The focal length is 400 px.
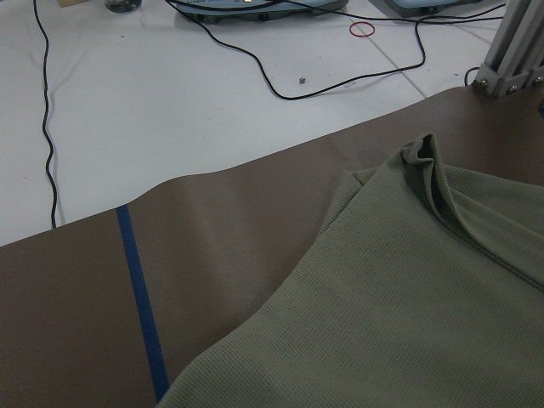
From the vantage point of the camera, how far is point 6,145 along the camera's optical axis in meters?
0.546

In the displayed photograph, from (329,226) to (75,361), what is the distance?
0.688ft

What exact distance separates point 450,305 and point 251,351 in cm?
14.3

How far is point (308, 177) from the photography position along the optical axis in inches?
13.82

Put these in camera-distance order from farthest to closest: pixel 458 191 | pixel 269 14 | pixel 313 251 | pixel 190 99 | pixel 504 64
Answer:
pixel 269 14 > pixel 190 99 > pixel 504 64 > pixel 458 191 > pixel 313 251

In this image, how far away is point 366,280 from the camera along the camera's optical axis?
29.3 centimetres

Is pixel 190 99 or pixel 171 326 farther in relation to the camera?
pixel 190 99

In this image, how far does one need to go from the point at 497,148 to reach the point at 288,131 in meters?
0.256

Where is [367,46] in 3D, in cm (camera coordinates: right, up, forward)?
(15.1, 25.4, 62.6)

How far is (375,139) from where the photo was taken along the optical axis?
37.2 cm

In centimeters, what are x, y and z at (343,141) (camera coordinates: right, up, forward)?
(6.7, 6.1, 37.2)

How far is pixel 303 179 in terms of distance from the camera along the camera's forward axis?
0.350 meters

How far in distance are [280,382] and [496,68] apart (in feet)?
1.114

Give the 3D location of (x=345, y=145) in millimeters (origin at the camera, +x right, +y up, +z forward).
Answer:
(68, 57, 370)

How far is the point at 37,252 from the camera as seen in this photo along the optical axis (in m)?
0.323

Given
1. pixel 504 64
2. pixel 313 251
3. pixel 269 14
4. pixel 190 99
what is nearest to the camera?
pixel 313 251

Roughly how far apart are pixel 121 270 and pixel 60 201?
0.766ft

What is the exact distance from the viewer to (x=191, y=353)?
271 millimetres

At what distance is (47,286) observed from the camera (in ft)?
1.002

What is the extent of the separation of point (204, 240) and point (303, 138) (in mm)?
252

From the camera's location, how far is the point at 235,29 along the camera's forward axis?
26.44 inches
